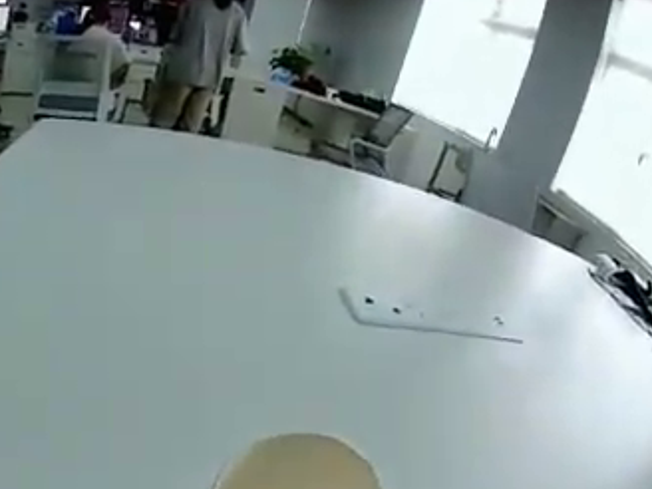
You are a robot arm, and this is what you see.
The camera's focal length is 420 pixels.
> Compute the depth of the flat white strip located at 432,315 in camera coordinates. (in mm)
483
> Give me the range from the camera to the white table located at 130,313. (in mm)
296
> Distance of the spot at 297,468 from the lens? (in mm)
151
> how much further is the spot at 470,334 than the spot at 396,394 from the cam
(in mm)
152
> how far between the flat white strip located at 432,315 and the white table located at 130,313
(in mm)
336
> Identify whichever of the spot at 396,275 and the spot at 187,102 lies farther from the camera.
spot at 187,102
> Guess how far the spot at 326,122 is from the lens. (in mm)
4103
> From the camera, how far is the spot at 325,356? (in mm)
340
